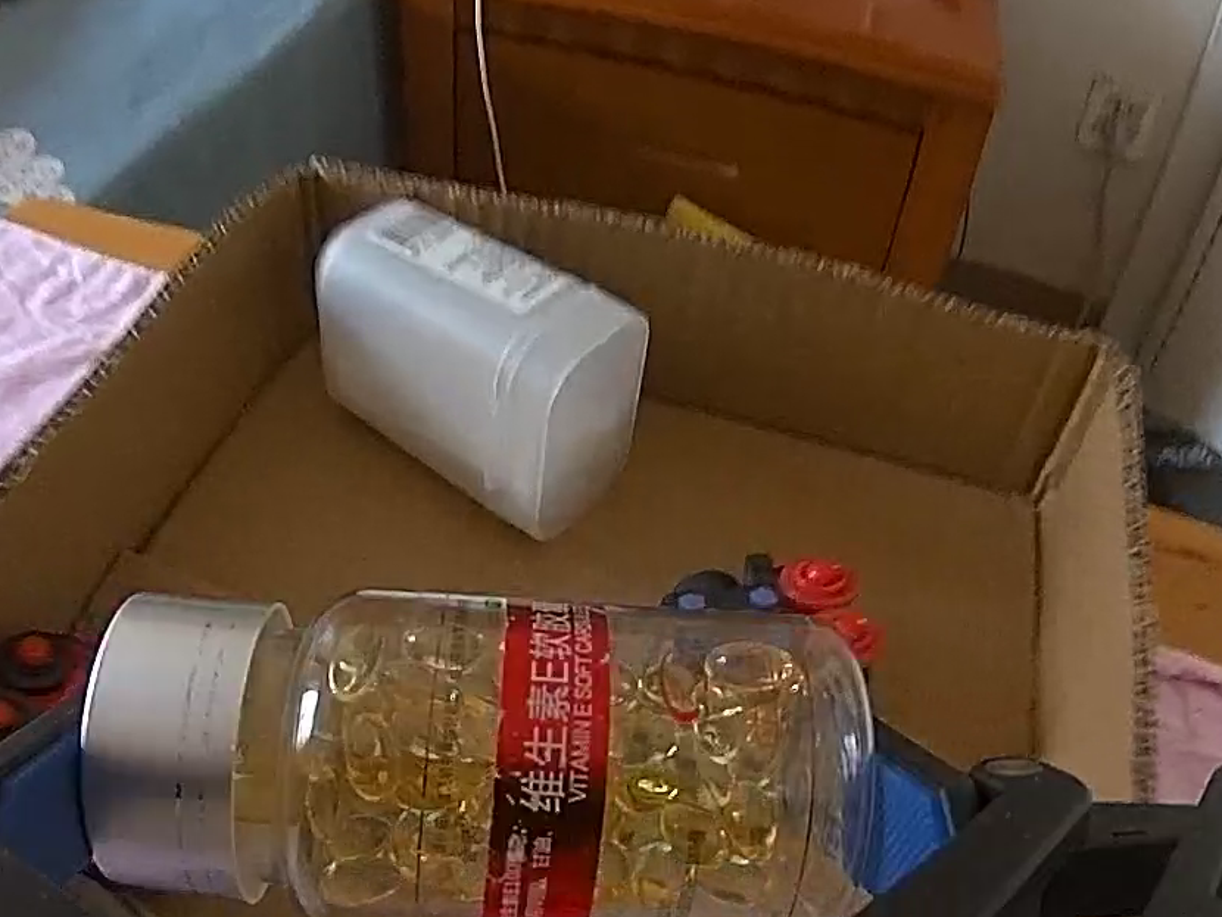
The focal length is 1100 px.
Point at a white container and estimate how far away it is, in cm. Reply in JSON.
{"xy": [464, 348], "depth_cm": 27.1}
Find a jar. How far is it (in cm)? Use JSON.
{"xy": [448, 773], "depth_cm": 10.1}
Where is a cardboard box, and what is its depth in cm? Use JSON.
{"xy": [947, 448], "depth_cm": 30.7}
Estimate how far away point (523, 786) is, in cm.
10.0
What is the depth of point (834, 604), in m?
0.243
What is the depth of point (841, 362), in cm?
30.2
